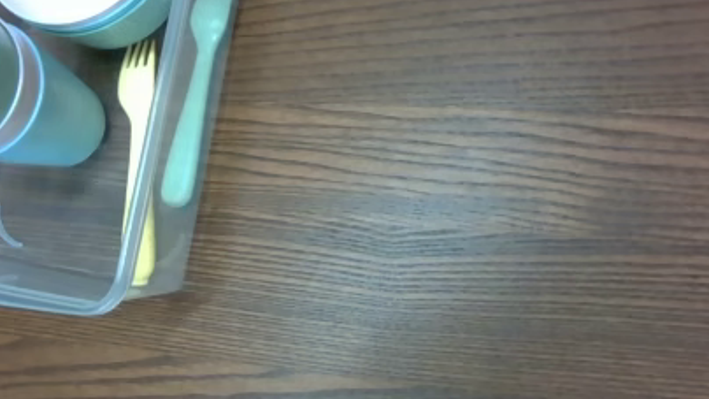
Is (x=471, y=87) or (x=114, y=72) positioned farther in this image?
(x=114, y=72)

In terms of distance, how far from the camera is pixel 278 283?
1.130 ft

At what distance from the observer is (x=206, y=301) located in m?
0.348

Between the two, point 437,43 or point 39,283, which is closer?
point 39,283

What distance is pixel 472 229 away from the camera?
0.338 metres

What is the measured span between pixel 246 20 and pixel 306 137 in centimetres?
9.1

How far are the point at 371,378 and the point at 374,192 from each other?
11.0 cm

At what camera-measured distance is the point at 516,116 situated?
1.134ft

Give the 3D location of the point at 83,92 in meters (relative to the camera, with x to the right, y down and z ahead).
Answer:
(-0.168, -0.067, 0.341)

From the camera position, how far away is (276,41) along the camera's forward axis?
0.370m

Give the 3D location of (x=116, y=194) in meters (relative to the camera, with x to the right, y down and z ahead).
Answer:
(-0.159, -0.004, 0.366)

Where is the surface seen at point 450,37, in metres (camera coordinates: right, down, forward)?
(0.056, -0.096, 0.358)

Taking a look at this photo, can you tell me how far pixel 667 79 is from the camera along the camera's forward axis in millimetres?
340

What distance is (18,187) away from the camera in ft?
1.227

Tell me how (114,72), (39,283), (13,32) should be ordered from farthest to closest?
(114,72), (39,283), (13,32)

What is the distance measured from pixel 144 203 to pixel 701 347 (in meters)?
0.296

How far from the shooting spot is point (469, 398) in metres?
0.322

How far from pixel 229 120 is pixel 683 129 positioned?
0.858 feet

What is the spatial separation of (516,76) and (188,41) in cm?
18.9

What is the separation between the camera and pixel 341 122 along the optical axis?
35.7cm

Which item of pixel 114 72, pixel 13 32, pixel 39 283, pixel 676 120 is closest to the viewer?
pixel 13 32

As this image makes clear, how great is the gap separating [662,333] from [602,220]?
67 millimetres

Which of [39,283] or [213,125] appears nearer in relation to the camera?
[39,283]
